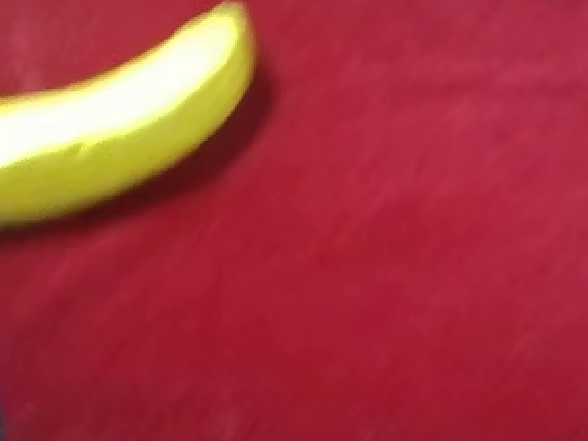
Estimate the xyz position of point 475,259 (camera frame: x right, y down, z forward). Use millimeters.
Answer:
(65, 14, 422)

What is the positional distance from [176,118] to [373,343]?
0.368 feet

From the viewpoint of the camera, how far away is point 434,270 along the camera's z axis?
1.385 ft

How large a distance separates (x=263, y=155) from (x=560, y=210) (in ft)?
0.383

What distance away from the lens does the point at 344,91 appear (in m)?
0.472

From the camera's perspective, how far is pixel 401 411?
39.5 centimetres

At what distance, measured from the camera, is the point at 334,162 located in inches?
17.84

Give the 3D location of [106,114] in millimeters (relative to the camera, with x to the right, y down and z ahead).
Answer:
(-68, -39, 436)

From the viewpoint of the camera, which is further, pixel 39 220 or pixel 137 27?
pixel 137 27

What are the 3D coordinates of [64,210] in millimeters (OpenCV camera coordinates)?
(-86, -4, 456)

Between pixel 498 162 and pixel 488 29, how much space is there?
0.223ft

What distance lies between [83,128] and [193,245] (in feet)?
0.191

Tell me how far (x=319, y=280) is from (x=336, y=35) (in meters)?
0.117

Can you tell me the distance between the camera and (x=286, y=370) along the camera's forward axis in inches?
16.09

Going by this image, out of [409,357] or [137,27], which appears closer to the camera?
[409,357]

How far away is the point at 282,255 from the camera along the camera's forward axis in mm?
434

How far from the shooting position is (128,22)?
1.660 ft

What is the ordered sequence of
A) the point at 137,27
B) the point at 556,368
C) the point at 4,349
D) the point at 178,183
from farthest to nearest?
the point at 137,27 > the point at 178,183 > the point at 4,349 > the point at 556,368

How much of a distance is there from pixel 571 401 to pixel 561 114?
0.394 feet

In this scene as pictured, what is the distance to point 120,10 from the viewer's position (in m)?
0.511

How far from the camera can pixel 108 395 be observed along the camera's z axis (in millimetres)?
413

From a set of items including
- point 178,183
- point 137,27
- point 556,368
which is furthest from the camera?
point 137,27

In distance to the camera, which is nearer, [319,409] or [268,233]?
[319,409]
